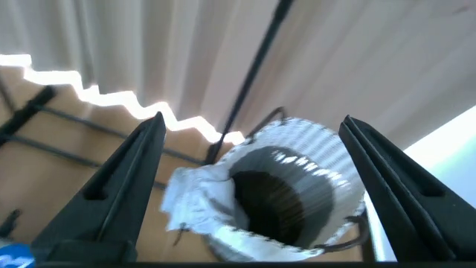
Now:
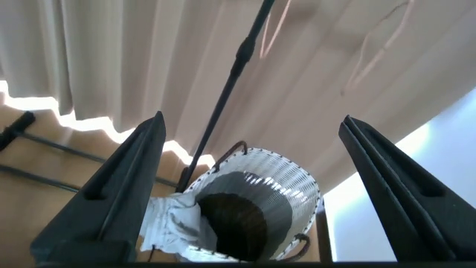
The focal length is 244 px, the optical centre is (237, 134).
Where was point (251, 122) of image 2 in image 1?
[283, 95]
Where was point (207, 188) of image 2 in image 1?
[239, 163]
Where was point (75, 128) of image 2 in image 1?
[95, 103]
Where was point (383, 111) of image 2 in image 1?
[447, 76]
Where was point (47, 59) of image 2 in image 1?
[64, 27]
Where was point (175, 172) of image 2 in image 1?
[199, 149]
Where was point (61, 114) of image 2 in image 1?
[84, 87]
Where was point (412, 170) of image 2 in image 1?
on the gripper
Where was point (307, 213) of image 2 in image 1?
[355, 193]
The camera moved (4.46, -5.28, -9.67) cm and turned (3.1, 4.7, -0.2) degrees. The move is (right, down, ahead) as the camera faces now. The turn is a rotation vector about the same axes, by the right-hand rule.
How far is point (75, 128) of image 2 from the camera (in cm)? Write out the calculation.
In image 1: (95, 103)
Lens distortion: small
Without the rotation = (95, 103) rotated by (-3.1, -4.7, 0.2) degrees = (68, 114)
Shift in y = 114 - 128 = -14 px
Pixels from centre = 114 - 134 = -20 px
Depth = (focal length × move down - pixels from centre × move ahead) / shift = (244 × (-5.28) - (-20) × (-9.67)) / (-14) = (-1288.32 - 193.4) / (-14) = -1481.72 / (-14) = 105.8 cm
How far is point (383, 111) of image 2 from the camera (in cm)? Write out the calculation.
In image 1: (447, 76)
Lens distortion: small
Without the rotation = (447, 76) rotated by (-3.1, -4.7, 0.2) degrees = (413, 94)
Shift in x = 413 - 383 = 30 px
Pixels from centre = 413 - 237 = 176 px
Depth = (focal length × move right - pixels from centre × move ahead) / shift = (244 × 4.46 - 176 × (-9.67)) / 30 = (1088.24 - (-1701.92)) / 30 = 2790.16 / 30 = 93.0 cm
